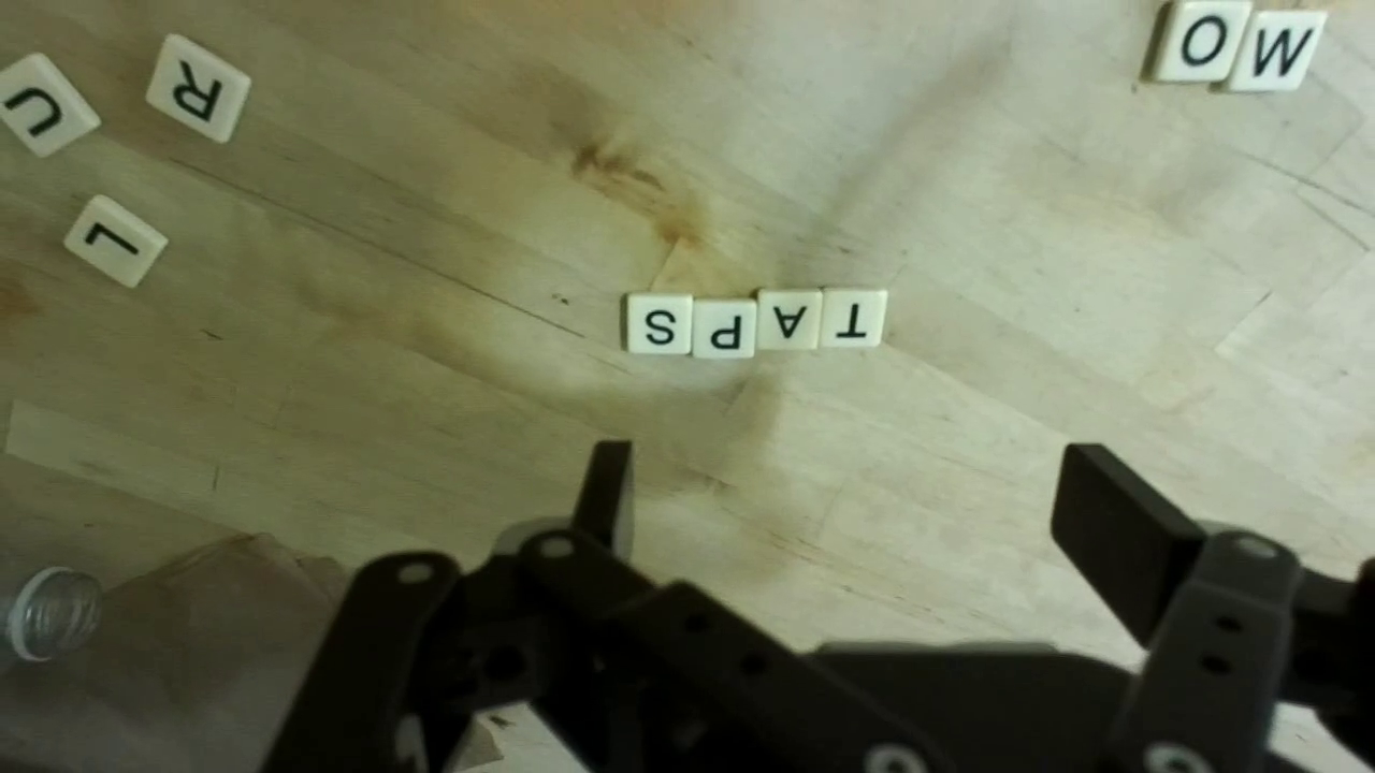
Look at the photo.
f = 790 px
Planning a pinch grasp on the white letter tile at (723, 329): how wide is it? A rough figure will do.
Roughly 2 cm.
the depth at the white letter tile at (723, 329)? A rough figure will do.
Roughly 23 cm.
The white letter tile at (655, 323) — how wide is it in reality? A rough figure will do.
Roughly 2 cm.
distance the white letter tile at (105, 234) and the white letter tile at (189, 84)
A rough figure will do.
Roughly 5 cm.
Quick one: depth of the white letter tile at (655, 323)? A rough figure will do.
Roughly 23 cm.
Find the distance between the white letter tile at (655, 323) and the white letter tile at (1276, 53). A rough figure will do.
Roughly 17 cm.
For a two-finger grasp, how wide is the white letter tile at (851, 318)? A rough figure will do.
Roughly 2 cm.
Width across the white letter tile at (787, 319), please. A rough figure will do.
Roughly 2 cm.
